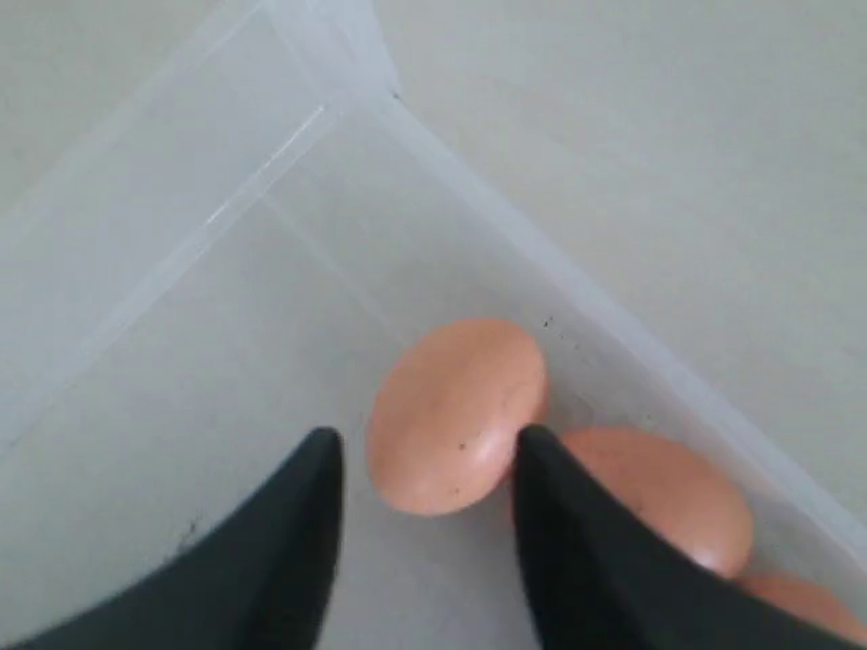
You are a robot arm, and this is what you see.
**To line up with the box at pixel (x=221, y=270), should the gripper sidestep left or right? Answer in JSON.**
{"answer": "left"}

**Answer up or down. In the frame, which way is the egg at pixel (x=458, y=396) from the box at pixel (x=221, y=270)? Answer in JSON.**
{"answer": "down"}

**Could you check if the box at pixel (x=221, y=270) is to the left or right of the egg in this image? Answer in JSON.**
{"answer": "left"}

